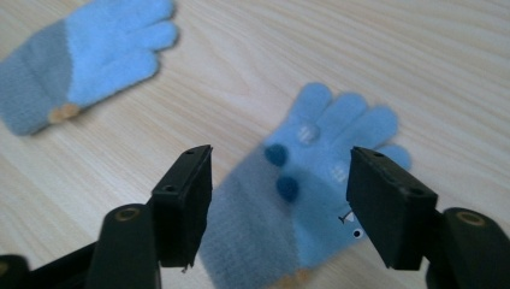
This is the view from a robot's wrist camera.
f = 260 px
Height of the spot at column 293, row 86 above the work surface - 0 mm
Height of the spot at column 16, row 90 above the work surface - 18 mm
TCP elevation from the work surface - 45 mm
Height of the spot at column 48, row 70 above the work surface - 15 mm
